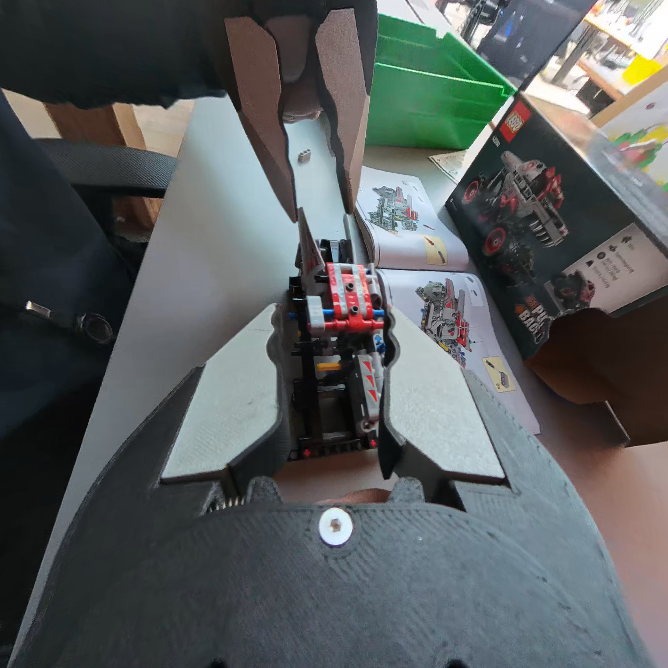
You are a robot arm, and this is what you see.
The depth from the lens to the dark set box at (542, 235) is 0.283 m.
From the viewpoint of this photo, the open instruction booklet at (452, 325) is 0.298 m away.
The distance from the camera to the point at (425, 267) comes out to 0.330 m.
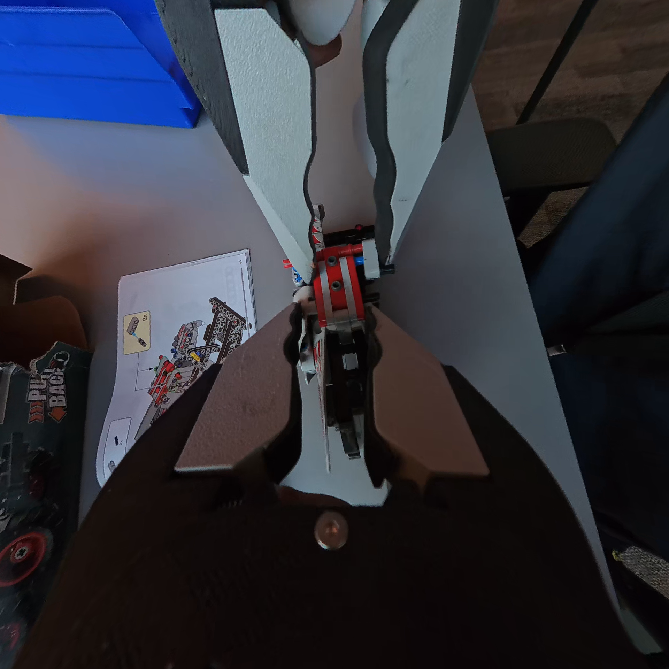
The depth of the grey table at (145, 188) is 0.297 m.
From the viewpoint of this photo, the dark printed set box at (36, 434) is 0.198 m away.
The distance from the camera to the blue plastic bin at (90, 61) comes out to 0.253 m.
